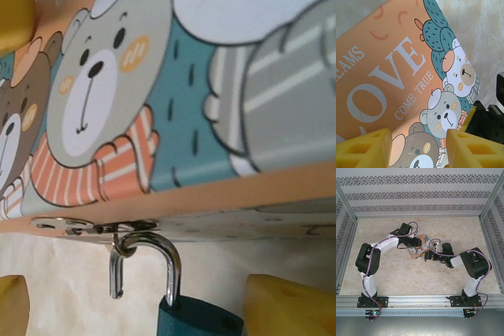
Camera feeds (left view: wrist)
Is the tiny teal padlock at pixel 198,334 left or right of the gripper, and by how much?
1.7 cm right.
